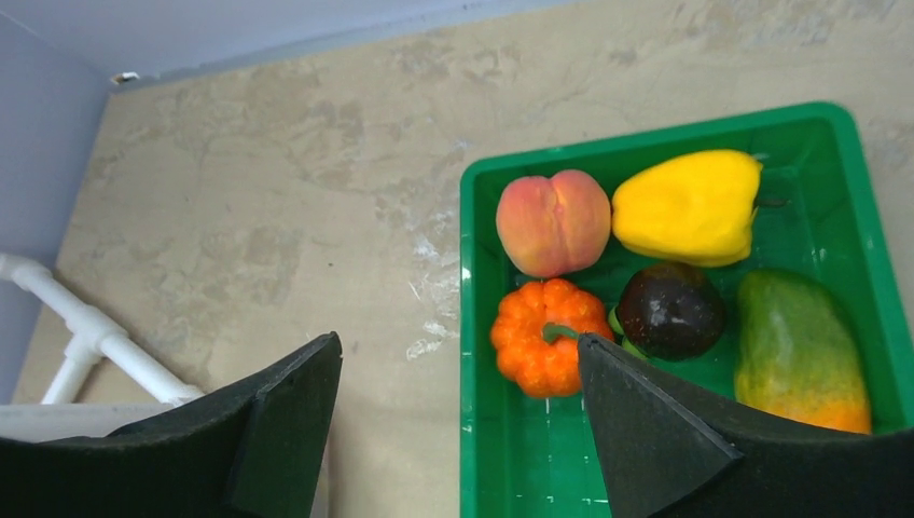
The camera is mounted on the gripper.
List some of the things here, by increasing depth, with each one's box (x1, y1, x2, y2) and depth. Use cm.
1. green orange papaya: [735, 269, 872, 434], 25.3 cm
2. yellow bell pepper: [612, 149, 762, 268], 28.4 cm
3. peach: [496, 169, 611, 278], 30.5 cm
4. orange pumpkin: [490, 278, 614, 398], 30.9 cm
5. green plastic tray: [460, 103, 914, 518], 34.2 cm
6. white plastic pipe: [0, 254, 204, 406], 49.1 cm

